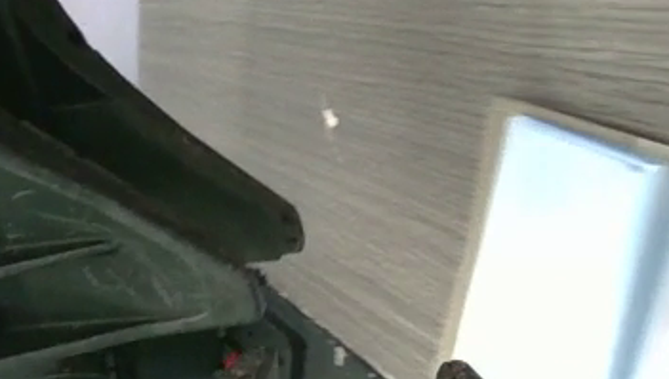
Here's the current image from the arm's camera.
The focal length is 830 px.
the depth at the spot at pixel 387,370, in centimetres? 34.8
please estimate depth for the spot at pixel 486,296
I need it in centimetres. 27.4
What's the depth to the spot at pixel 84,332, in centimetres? 19.5
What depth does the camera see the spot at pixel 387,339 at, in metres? 0.348
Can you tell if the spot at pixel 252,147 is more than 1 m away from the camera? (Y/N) N
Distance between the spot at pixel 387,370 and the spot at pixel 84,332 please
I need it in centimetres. 18.0
